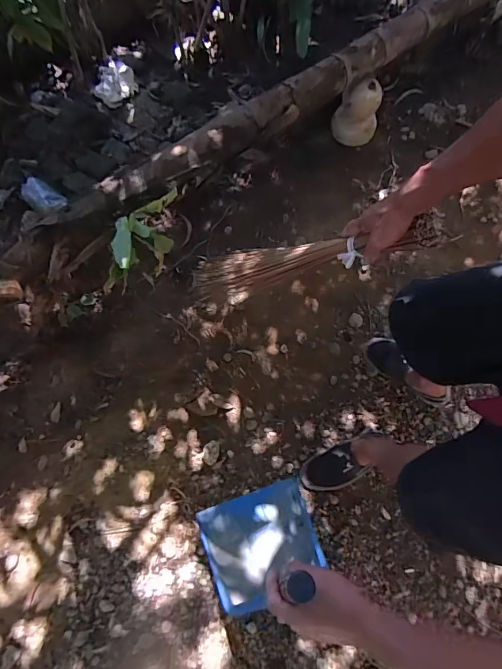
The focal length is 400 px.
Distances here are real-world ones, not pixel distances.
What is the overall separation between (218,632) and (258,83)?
5.767 ft

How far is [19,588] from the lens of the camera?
3.554 feet

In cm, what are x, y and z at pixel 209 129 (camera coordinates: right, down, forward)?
(-11.3, -55.8, 108.7)

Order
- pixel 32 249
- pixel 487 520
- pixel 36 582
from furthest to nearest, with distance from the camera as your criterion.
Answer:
pixel 36 582, pixel 32 249, pixel 487 520

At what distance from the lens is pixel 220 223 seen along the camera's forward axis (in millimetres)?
1340

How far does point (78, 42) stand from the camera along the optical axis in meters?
1.328

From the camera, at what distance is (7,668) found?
1034mm

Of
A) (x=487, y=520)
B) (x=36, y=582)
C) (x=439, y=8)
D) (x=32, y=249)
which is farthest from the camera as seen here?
(x=439, y=8)

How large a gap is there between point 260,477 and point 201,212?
0.864 meters

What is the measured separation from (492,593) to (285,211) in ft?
4.148

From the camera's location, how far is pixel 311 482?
1.126 metres

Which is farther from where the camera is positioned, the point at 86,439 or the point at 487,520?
the point at 86,439

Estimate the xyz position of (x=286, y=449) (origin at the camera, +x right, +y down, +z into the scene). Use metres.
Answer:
(0.102, 0.334, 1.164)

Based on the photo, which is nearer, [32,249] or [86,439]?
[32,249]

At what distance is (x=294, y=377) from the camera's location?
1233 millimetres

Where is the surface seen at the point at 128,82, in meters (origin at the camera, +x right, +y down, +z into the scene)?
(-0.422, -0.867, 1.375)

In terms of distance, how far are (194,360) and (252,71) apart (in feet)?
3.573

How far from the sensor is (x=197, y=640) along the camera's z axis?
3.426 feet

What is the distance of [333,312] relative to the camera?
1.279m

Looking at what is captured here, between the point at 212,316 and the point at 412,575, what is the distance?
0.916 meters

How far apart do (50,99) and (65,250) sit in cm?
73.3

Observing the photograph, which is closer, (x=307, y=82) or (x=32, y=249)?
(x=32, y=249)

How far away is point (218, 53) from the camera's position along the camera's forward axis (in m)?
1.438
